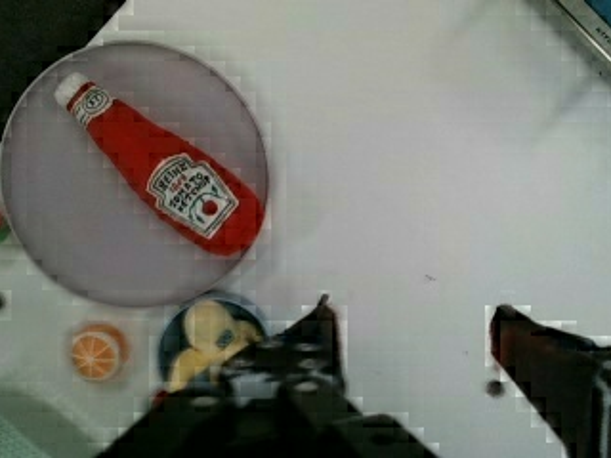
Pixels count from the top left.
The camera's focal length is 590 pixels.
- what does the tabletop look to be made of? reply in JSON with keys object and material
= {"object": "tabletop", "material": "smooth white surface, possibly laminate or painted board"}
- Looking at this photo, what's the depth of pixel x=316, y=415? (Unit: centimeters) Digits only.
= 9.7
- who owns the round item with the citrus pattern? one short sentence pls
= Can't tell who owns it from a photo.
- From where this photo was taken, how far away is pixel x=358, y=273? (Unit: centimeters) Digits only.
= 56.7
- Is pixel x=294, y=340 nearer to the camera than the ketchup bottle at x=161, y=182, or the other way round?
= pixel x=294, y=340
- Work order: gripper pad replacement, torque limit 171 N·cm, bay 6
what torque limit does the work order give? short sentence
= The torque limit is 171 N·cm.
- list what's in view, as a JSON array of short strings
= ["red bottle-shaped item with a label", "round grey plate", "dark bowl with pale yellow pieces", "orange item with a citrus-slice face", "black gripper fingers", "white tabletop"]
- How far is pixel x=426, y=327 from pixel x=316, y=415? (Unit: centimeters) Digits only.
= 49.2
